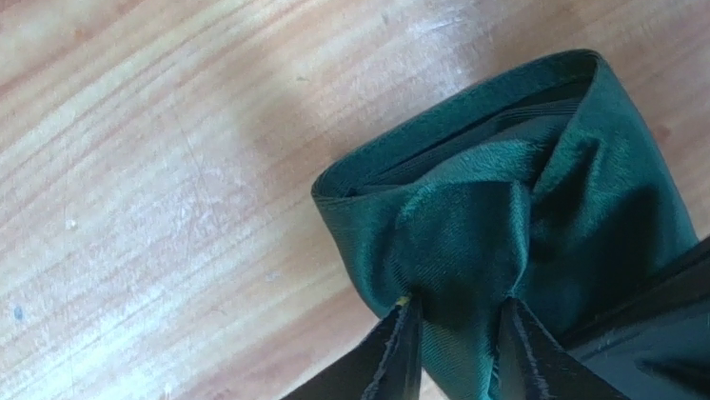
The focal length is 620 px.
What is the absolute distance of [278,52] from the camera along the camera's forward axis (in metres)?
0.148

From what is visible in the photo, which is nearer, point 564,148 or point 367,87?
point 564,148

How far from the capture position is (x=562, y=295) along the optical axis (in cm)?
13.8

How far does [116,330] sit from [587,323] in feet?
0.373

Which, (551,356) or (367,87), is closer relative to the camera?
(551,356)

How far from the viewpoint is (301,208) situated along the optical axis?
157mm

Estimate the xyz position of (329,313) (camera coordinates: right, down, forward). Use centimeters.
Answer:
(-0.6, 3.0, 16.3)

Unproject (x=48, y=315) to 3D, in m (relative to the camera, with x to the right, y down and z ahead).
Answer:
(-0.071, 0.028, 0.158)

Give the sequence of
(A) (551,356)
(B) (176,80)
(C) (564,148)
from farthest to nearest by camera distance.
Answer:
(B) (176,80)
(C) (564,148)
(A) (551,356)

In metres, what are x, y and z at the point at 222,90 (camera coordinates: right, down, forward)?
(-0.029, -0.024, 0.149)

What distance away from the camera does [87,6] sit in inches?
5.65

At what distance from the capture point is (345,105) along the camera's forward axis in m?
0.152

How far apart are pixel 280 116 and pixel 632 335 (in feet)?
0.307

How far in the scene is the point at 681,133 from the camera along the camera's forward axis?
16.0 cm

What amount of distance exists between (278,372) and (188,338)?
2.4 centimetres

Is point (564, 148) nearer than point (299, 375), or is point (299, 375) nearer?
point (564, 148)

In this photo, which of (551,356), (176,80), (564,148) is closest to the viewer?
(551,356)

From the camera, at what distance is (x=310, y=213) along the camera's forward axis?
0.515 ft

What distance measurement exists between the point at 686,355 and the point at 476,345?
0.046m

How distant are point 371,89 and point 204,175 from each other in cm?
4.4

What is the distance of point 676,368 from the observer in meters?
0.117

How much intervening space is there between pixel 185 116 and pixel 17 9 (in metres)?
0.037

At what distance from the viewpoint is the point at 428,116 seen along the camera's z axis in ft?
0.491
